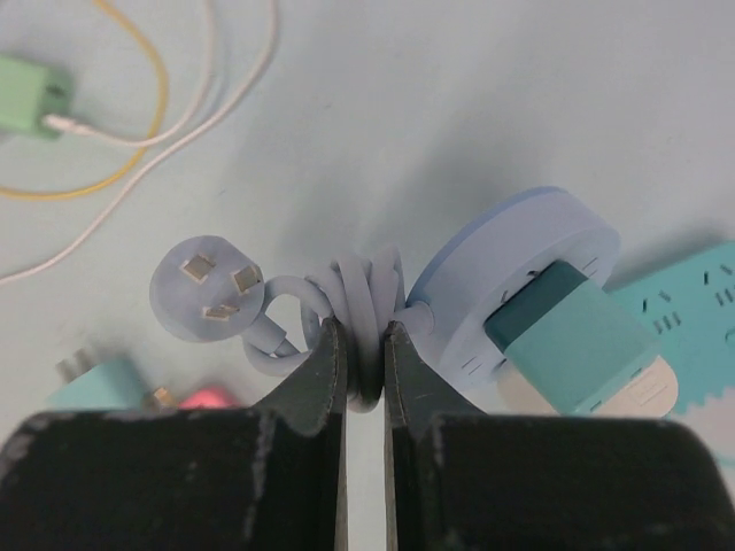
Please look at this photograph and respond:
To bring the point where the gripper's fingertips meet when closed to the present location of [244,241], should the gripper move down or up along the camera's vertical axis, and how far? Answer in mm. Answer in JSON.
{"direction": "up", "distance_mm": 40}

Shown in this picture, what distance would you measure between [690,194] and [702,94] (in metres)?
0.067

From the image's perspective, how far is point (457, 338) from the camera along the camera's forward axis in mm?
160

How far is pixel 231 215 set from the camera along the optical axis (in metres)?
0.284

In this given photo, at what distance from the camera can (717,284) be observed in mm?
261

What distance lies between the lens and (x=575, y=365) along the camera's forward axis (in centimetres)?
15.7

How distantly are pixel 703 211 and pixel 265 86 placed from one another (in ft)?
0.982

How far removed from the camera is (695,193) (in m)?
0.296

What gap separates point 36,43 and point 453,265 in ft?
1.001

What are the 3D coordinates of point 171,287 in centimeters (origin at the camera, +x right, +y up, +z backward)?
(-6.8, -0.3, -15.2)

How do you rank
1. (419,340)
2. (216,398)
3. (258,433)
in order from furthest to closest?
1. (216,398)
2. (419,340)
3. (258,433)

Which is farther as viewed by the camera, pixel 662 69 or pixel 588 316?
pixel 662 69

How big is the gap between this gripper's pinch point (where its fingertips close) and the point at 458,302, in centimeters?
3.2

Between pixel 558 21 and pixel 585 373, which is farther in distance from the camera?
pixel 558 21

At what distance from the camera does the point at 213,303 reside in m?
0.153

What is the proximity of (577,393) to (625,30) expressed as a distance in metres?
0.265

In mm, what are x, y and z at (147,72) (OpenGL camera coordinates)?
(-143, 131, -282)

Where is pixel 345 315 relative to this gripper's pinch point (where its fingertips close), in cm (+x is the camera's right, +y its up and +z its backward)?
(-0.7, 0.5, 0.8)

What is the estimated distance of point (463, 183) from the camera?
0.290 meters

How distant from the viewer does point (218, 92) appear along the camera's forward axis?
0.284 metres

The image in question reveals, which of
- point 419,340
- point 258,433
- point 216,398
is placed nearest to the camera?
point 258,433

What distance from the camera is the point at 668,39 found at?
295 mm

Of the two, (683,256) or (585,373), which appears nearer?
(585,373)

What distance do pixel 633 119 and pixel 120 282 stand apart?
349mm

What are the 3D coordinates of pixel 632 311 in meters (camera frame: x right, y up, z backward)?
(0.149, -0.019, -0.256)

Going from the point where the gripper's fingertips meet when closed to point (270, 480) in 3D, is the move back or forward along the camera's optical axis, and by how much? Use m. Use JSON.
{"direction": "back", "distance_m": 0.107}

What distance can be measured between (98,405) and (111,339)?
4.4 cm
